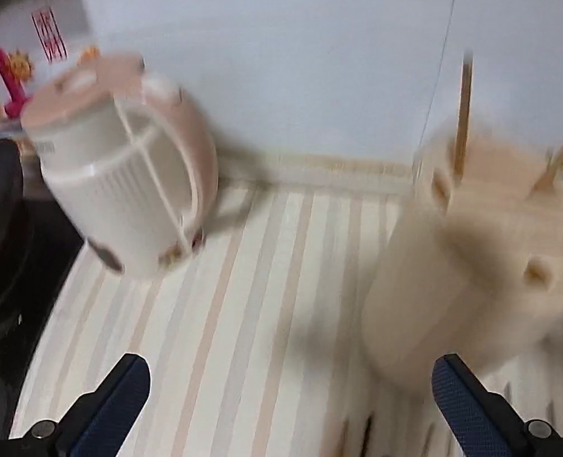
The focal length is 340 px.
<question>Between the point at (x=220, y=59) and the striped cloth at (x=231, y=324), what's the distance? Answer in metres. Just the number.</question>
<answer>0.291</answer>
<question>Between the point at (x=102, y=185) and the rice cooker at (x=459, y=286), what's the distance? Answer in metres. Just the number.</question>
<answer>0.287</answer>
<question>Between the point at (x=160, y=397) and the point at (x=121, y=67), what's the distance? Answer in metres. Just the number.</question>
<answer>0.318</answer>
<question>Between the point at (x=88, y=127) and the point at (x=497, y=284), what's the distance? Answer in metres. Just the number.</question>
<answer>0.300</answer>
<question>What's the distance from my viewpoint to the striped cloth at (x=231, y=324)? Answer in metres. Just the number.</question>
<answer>0.351</answer>
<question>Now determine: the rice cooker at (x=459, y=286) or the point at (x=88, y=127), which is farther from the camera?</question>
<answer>point at (x=88, y=127)</answer>
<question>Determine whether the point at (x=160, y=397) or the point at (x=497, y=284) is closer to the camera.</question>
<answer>point at (x=497, y=284)</answer>
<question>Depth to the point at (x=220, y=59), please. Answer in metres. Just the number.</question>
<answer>0.347</answer>
